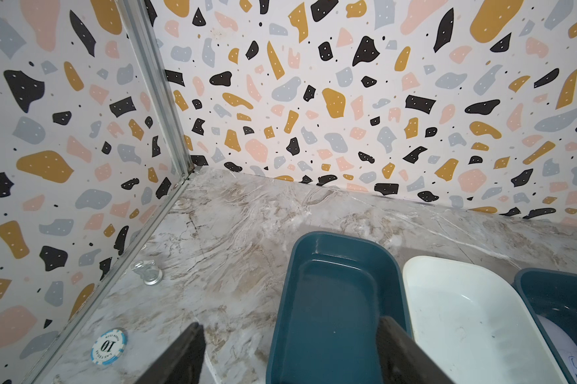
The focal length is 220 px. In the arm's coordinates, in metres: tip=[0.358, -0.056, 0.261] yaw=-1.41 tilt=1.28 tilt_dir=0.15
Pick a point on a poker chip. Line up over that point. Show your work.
Poker chip: at (108, 346)
Going straight down, the gripper lands: below the image
Gap right in the image ≈ -0.228 m
Gap up in the image ≈ 0.060 m
Image right, in the arm's axes = (cos(yaw), sin(yaw)) = (cos(-1.41), sin(-1.41)) = (0.160, -0.987)
Image up, in the arm's axes = (-sin(yaw), cos(yaw)) = (0.987, 0.160)
Move = gap right × image right + gap up × image up = -0.228 × (0.160, -0.987) + 0.060 × (0.987, 0.160) = (0.023, 0.235) m
New position = tip + move = (0.358, -0.056) + (0.023, 0.235) = (0.381, 0.179) m
Length of the move = √(0.023² + 0.235²) = 0.236 m
Lined up before moving (within 0.02 m)? 0.236 ≥ 0.02, so no
